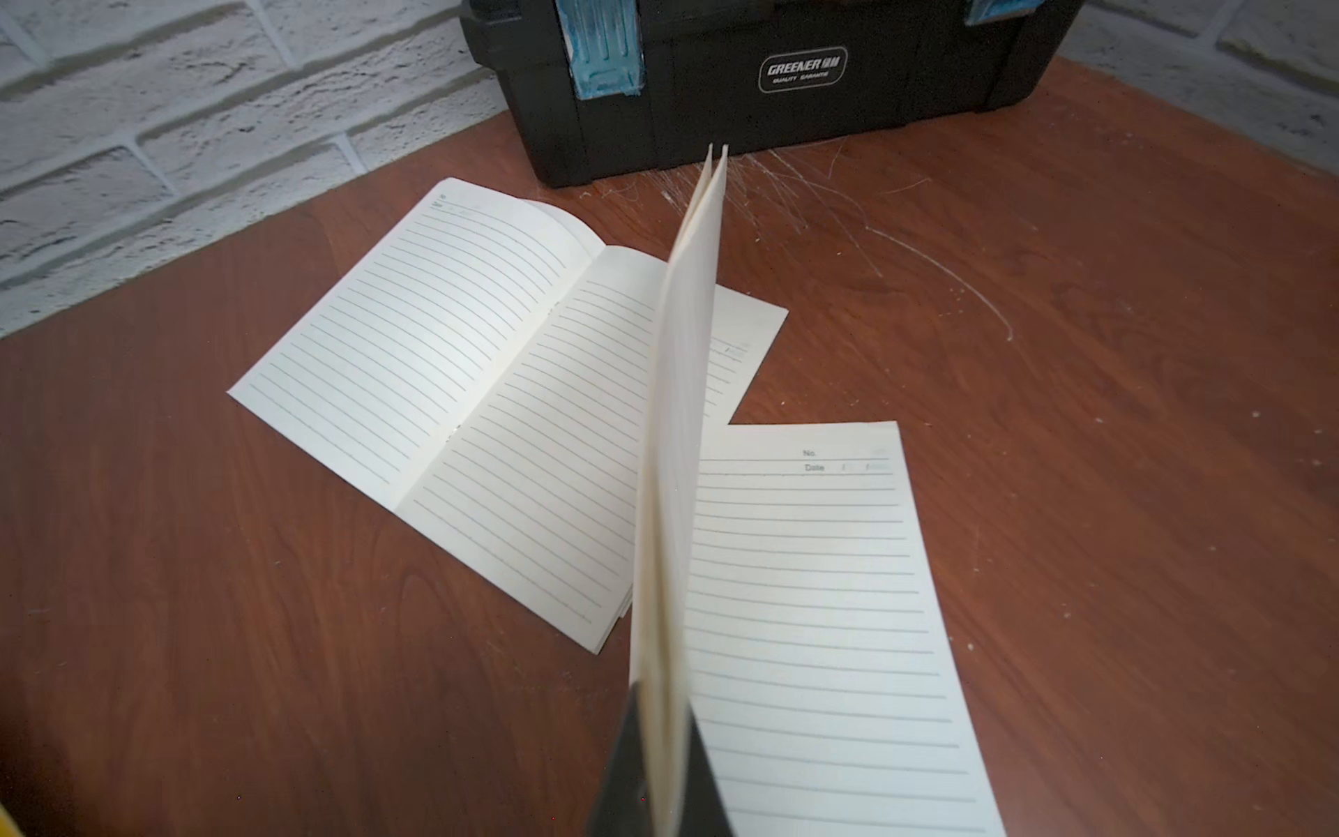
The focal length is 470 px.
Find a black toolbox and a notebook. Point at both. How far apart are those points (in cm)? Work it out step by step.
Black toolbox: pixel (764, 74), depth ≈ 31.1 cm
Notebook: pixel (453, 381), depth ≈ 29.7 cm
Gap in the image plane ≈ 27.7 cm
Depth gap = 31.1 - 29.7 = 1.4 cm
Total distance = √(gap in the image plane² + depth gap²) = √(27.7² + 1.4²) = 27.7 cm
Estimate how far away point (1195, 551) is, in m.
0.21
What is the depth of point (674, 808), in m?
0.06
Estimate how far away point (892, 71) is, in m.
0.32
